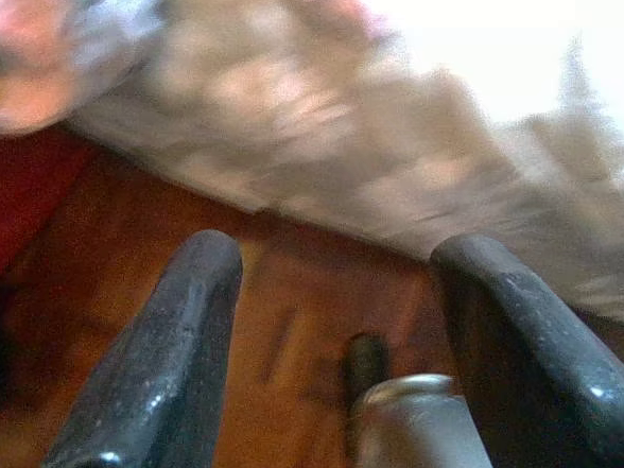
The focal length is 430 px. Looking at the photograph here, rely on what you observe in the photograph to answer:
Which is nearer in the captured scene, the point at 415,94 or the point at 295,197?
the point at 415,94

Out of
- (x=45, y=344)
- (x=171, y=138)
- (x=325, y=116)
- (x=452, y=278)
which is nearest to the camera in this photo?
(x=452, y=278)

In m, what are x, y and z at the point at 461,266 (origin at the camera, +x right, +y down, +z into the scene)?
(0.031, 0.007, 0.089)

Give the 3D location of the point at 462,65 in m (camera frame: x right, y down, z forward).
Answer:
(0.104, -0.118, 0.300)

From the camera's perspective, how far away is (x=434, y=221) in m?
0.364

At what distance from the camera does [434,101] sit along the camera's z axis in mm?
304

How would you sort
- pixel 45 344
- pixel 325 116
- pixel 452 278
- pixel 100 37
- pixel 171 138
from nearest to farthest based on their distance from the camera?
pixel 452 278, pixel 100 37, pixel 325 116, pixel 171 138, pixel 45 344

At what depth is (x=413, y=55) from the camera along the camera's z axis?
303mm

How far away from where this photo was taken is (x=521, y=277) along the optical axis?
75mm

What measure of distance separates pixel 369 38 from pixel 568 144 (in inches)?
6.11

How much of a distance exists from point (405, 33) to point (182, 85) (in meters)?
0.178

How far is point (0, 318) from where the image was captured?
2.697 ft

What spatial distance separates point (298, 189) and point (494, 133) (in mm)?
183

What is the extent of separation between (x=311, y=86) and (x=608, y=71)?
0.204 meters

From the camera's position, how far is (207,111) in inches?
13.81

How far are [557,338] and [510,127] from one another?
272mm

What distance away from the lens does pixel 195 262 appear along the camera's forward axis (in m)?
0.081

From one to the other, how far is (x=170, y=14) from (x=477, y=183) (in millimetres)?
262

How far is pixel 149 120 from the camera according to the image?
0.379 metres

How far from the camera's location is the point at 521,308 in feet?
0.225

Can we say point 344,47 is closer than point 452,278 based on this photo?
No

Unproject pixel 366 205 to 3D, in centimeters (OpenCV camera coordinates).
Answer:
(4.6, -2.5, 37.5)
